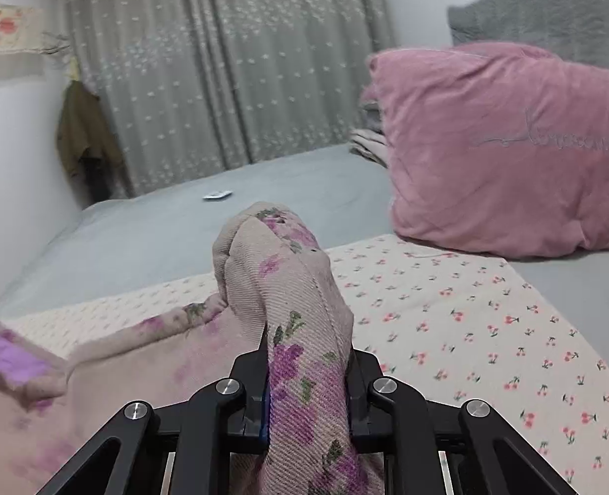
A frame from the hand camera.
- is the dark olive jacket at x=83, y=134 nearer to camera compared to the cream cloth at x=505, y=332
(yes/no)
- No
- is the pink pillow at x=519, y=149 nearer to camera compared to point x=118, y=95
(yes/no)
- Yes
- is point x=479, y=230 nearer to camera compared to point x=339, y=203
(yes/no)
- Yes
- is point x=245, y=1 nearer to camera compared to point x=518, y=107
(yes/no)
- No
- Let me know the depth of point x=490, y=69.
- About 37.4 cm
